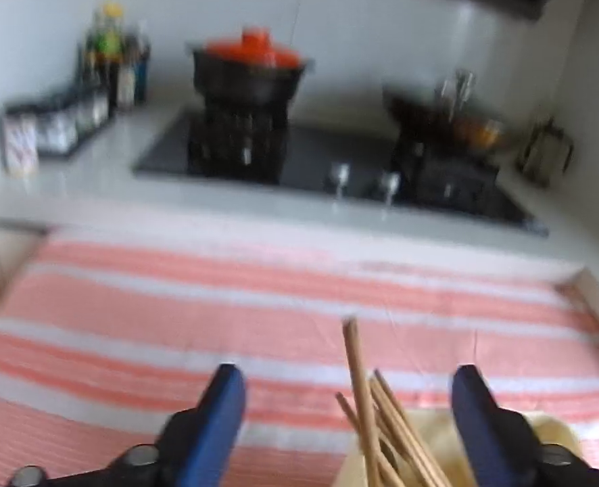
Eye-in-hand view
how far apart the hob at pixel 316,157 and the red-and-white striped cloth at pixel 147,360
(in inches) No need to be exact.
21 inches

is the red-and-white striped cloth at pixel 147,360 nearer to camera compared to the hob at pixel 316,157
Return a boolean.
true

Which is nearer to the camera, would you say: the surface at 220,182 or the surface at 405,187?
the surface at 220,182

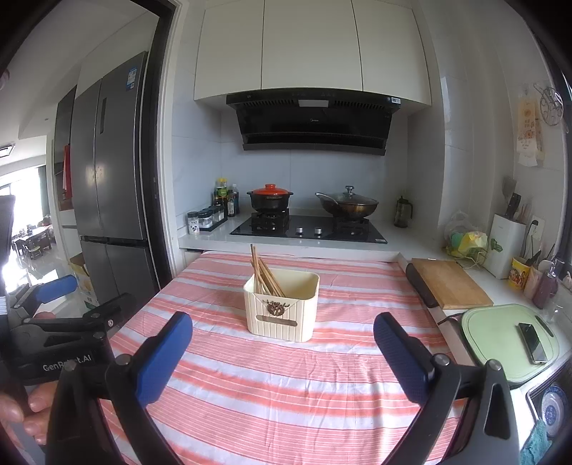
how far apart the surface at 396,106 and the wooden cutting board at pixel 450,282
(in inches) No need to be exact.
33 inches

is the surface at 347,273 nearer to camera compared to the surface at 304,402
Return a boolean.
false

Which is nearer to the camera, would you say: the surface at 275,429 or the wooden cutting board at pixel 450,282?
the surface at 275,429

